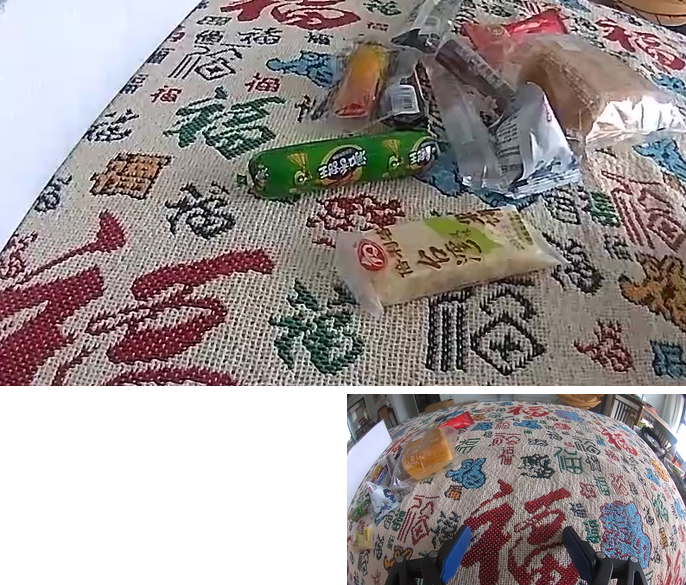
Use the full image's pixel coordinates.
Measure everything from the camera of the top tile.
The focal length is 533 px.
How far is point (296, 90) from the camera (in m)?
0.313
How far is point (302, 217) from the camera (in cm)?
23.8
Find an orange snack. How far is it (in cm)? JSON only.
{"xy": [364, 81], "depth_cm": 29.0}
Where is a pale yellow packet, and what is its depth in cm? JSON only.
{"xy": [445, 253], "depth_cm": 20.7}
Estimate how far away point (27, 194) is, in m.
0.223
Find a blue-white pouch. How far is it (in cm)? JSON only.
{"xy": [519, 151], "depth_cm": 25.1}
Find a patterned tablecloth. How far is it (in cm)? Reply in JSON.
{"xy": [277, 368], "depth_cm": 18.5}
